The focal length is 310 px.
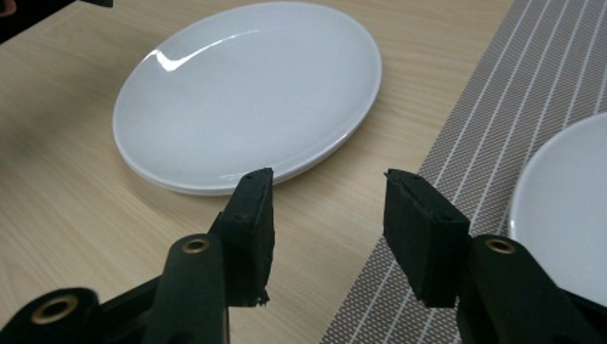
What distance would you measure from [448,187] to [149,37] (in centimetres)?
33.6

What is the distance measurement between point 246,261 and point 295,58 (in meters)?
0.23

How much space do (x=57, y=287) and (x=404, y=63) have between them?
28.4cm

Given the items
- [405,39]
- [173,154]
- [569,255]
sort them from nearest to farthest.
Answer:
[569,255], [173,154], [405,39]

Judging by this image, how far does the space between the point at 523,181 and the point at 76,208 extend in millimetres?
279

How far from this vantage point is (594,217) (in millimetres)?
158

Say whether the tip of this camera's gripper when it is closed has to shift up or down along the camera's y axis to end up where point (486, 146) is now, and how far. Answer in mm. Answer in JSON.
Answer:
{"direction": "up", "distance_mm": 22}

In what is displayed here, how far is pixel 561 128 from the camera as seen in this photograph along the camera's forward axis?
0.19 meters

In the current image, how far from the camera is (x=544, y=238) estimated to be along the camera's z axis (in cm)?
14.9

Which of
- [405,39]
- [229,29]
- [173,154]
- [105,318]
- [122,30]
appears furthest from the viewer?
[122,30]

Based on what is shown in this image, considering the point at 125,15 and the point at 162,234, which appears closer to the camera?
the point at 162,234

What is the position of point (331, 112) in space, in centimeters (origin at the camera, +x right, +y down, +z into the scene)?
(2.0, -4.2, 22.3)

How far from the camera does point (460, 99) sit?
0.719 ft

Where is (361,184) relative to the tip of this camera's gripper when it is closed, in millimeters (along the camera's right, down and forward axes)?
(27, 1, 81)

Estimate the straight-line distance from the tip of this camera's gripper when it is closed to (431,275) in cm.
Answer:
4.9

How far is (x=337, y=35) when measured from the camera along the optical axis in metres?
0.26

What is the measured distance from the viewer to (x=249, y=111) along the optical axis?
0.792 feet

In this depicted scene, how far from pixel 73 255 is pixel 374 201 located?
19.1cm

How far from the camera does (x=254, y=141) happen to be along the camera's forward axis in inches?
8.76

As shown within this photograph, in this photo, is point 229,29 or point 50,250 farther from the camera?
point 229,29

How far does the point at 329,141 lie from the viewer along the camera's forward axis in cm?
18.4

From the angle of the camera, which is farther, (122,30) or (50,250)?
(122,30)

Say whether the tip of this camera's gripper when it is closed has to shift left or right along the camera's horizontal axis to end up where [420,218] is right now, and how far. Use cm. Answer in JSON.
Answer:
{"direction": "right", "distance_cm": 1.9}

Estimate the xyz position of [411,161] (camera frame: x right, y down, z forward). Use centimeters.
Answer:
(6.9, -0.7, 19.7)

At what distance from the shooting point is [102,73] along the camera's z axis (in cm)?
31.3

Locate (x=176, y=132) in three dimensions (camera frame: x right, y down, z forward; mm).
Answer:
(-95, -29, 234)

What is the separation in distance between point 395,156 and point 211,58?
0.19 meters
